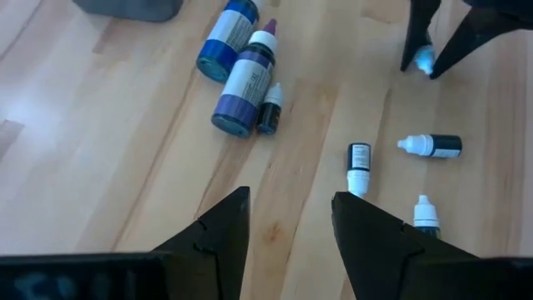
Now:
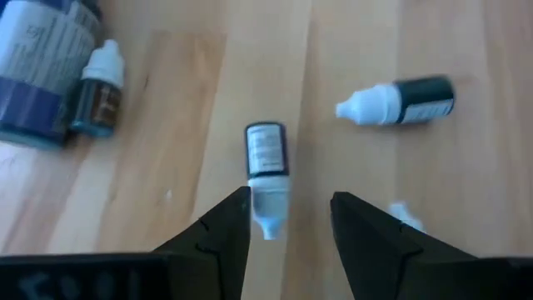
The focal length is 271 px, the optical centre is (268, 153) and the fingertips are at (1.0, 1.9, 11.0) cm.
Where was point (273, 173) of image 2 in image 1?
[363, 169]
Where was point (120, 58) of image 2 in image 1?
[282, 93]
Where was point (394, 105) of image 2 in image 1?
[429, 146]
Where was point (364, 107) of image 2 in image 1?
[413, 144]
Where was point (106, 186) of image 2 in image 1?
[266, 159]
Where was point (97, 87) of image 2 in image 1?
[273, 107]
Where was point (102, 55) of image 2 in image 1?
[275, 91]
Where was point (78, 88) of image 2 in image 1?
[262, 107]
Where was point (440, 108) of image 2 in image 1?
[453, 152]
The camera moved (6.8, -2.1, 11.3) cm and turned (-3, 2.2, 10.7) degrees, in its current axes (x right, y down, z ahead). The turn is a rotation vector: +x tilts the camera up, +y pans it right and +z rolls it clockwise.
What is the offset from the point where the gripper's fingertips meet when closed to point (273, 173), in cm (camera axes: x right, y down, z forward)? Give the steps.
Same point in image 1: (363, 169)
Lens distortion: small
Corrected for the turn = (363, 169) rotated by (3, -2.2, -10.7) degrees = (352, 138)
Disparity in x = 352 - 273 = 79 px
Pixels from centre = 352 - 268 = 84 px
Depth = (focal length * move right - pixels from centre * move ahead) / disparity = (271 * 6.8 - 84 * 11.3) / 79 = (1842.8 - 949.2) / 79 = 893.6 / 79 = 11.3 cm
Right of the camera = (x - centre x) * depth / focal length = (273 - 268) * 11.3 / 271 = 0.2 cm
Down from the camera = (y - centre y) * depth / focal length = (173 - 153) * 11.3 / 271 = 0.8 cm
Offset = (right, down, depth) - fingertips = (0.2, 0.8, 11.3) - (1.0, 1.9, 11.0) = (-0.8, -1.1, 0.3) cm
If I closed now, would that point be between the fingertips? maybe
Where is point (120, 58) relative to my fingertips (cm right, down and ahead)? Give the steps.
Same point in image 1: (282, 93)
Lens distortion: small
Corrected for the turn = (282, 93) rotated by (3, -2.2, -10.7) degrees = (259, 77)
Disparity in x = 259 - 120 = 139 px
Pixels from centre = 259 - 268 = -9 px
Depth = (focal length * move right - pixels from centre * move ahead) / disparity = (271 * 6.8 - (-9) * 11.3) / 139 = (1842.8 - (-101.7)) / 139 = 1944.5 / 139 = 14.0 cm
Right of the camera ~ -7.8 cm
Down from the camera ~ -4.9 cm
Offset = (right, down, depth) - fingertips = (-7.8, -4.9, 14.0) - (1.0, 1.9, 11.0) = (-8.8, -6.8, 3.0) cm
If I closed now, would that point be between the fingertips? no
